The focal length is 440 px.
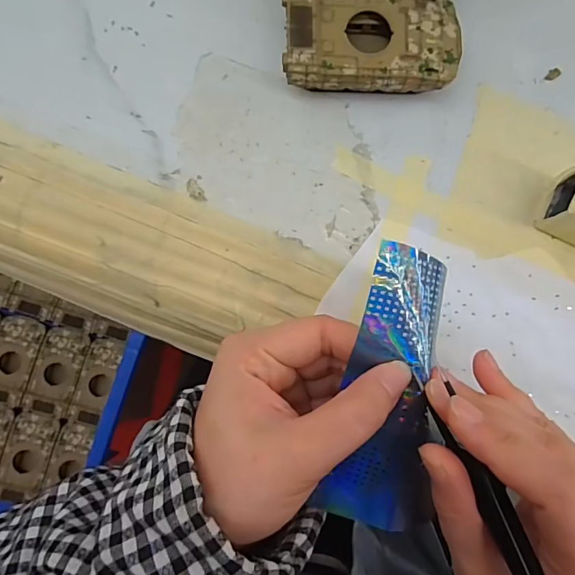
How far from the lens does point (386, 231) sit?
25.0 centimetres

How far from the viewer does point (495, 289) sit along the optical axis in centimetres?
24.4

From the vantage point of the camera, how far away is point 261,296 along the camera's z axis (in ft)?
0.782

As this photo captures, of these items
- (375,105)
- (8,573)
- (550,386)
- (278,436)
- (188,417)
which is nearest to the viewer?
(278,436)

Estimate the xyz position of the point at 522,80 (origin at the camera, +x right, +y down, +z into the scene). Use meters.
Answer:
(0.144, -0.125, 0.262)

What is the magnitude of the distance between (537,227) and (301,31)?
0.171 meters

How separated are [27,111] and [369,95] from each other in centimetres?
19.3

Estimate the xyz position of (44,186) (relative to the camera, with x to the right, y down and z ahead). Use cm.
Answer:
(-12.9, -5.3, 24.8)

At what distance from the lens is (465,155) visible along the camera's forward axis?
0.258 meters

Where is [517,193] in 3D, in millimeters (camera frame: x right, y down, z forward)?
(137, -55, 253)

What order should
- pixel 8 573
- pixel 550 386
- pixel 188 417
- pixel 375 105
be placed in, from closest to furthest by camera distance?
pixel 188 417, pixel 8 573, pixel 550 386, pixel 375 105

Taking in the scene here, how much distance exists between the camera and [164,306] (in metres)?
0.242

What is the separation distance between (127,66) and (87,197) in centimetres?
8.1

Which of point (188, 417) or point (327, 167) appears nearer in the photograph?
point (188, 417)

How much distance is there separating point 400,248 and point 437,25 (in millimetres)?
153

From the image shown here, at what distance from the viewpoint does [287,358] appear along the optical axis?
18.4 centimetres

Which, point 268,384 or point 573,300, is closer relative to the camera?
point 268,384

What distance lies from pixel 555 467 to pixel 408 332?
0.069m

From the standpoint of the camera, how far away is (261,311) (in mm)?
238

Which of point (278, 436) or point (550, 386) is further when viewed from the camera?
point (550, 386)

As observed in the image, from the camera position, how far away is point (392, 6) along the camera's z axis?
24.3 centimetres

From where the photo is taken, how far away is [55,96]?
263mm

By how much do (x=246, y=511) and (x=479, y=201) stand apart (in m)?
0.206
